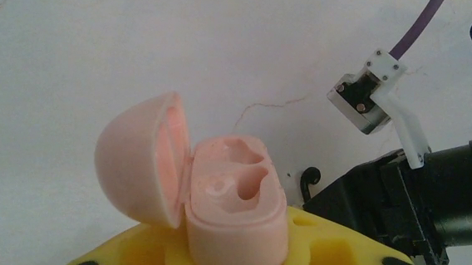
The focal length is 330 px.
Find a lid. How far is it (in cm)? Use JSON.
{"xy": [143, 149], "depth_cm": 5.8}
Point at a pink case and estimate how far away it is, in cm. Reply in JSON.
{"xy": [226, 186], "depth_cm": 7.1}
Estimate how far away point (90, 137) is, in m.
0.229
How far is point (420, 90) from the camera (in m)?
0.432
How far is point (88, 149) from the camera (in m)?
0.225
